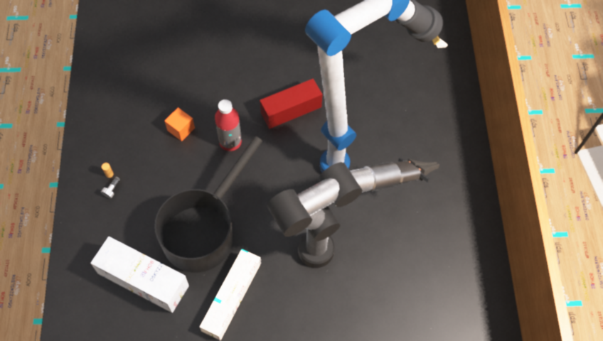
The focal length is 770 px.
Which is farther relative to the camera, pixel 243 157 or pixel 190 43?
pixel 190 43

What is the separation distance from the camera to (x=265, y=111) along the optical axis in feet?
6.195

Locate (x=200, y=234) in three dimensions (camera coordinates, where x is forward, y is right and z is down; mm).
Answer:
(1797, -236, 149)

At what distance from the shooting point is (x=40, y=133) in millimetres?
2923

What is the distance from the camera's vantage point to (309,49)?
6.692 feet

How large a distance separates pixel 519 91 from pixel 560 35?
161.8cm

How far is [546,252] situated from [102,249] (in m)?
0.949

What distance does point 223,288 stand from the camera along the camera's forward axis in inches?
67.07

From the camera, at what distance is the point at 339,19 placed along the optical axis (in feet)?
4.408

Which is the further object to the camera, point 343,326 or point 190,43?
point 190,43

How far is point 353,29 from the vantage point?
4.492 feet

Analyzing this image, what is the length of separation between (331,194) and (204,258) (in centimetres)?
35.0

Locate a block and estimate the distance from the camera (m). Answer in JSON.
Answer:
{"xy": [180, 124], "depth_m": 1.876}

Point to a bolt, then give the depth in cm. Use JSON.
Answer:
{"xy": [110, 188], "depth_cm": 182.9}

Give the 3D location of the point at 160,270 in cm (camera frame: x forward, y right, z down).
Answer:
(168.4, -31.0, 21.9)

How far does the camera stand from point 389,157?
74.78 inches

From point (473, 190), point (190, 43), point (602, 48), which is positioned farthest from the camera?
point (602, 48)

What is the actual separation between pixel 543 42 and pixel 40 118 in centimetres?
203.6

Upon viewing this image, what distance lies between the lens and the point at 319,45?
4.368ft
